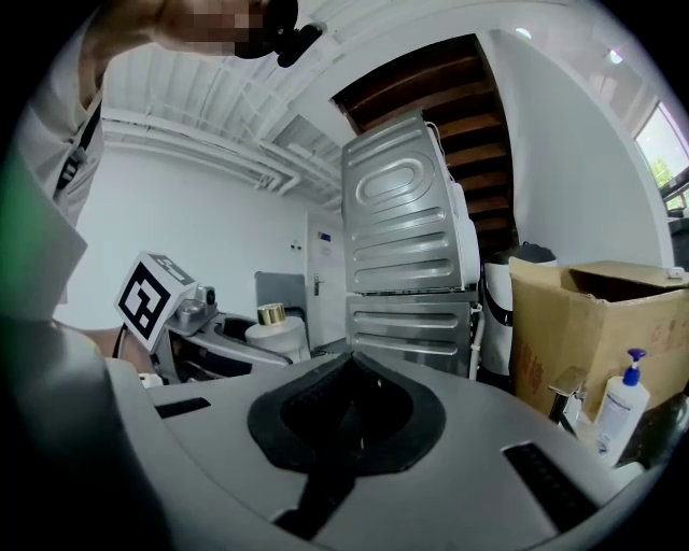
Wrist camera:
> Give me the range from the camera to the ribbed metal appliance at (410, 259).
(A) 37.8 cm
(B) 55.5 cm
(B) 55.5 cm
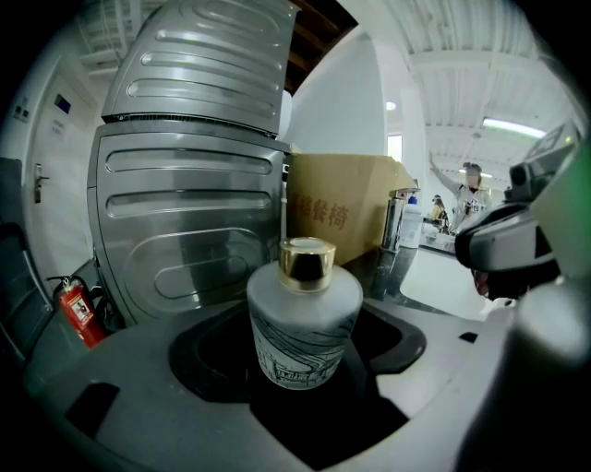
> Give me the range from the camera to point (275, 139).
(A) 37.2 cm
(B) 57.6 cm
(A) 37.2 cm
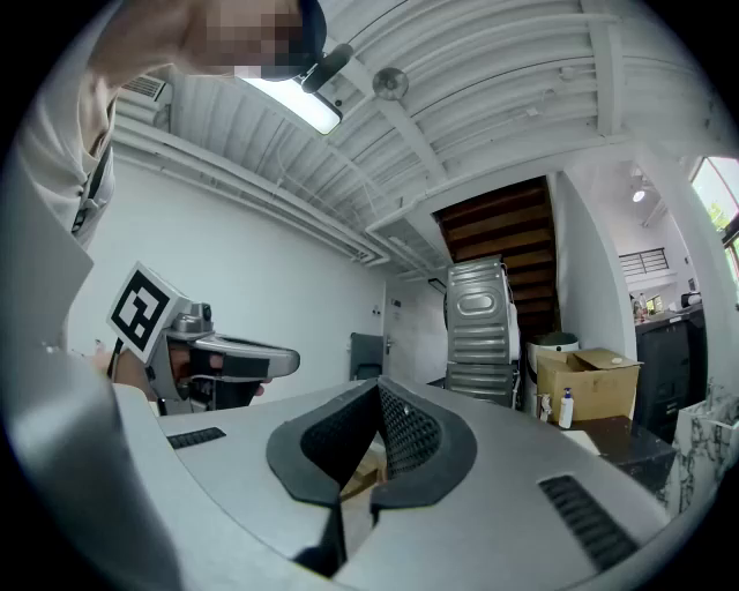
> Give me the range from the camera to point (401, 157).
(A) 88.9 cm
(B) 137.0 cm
(B) 137.0 cm
